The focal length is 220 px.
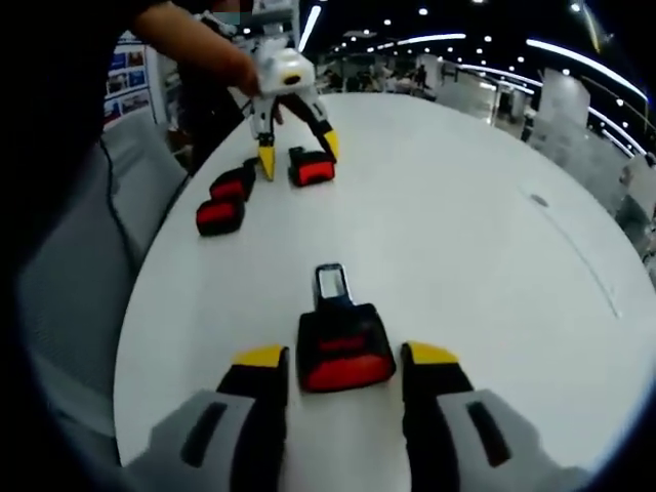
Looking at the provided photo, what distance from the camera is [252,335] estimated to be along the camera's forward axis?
0.133 m

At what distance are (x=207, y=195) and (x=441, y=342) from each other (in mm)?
335

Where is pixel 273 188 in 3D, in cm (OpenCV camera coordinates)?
(-8.1, -8.4, 26.9)

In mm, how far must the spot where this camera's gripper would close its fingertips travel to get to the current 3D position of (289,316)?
43

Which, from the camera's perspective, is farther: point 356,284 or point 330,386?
point 356,284

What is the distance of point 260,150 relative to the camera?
0.265 m

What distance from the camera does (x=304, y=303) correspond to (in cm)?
15.0

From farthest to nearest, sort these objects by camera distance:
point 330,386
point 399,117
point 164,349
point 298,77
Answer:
point 399,117 → point 298,77 → point 164,349 → point 330,386

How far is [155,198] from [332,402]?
358mm

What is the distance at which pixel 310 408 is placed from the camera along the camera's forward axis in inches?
3.91

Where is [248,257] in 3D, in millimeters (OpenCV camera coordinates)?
(-77, 5, 184)

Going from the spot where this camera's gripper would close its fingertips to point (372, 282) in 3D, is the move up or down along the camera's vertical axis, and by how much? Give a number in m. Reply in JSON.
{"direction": "up", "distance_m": 0.039}

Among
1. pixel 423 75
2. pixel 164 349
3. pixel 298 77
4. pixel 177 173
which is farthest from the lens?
pixel 423 75

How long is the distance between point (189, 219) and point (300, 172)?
0.522 ft

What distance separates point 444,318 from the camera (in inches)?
5.31

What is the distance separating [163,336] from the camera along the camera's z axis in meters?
0.125

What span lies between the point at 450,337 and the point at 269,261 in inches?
6.05

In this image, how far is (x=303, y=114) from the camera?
0.269 m

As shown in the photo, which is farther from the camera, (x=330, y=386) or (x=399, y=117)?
(x=399, y=117)

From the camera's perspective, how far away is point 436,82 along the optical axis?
11.966 feet

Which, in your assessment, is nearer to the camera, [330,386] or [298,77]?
[330,386]

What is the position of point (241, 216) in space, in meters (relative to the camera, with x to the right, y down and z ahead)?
(-0.098, -0.037, 0.210)

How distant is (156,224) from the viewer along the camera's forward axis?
23.4 centimetres

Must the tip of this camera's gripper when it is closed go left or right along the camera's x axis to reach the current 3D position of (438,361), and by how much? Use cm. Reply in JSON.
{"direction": "right", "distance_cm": 4.3}

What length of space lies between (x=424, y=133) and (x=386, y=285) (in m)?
0.477

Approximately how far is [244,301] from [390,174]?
24.4 centimetres

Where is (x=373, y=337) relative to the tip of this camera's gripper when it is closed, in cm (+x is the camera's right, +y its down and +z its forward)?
(1.6, -1.8, -2.3)
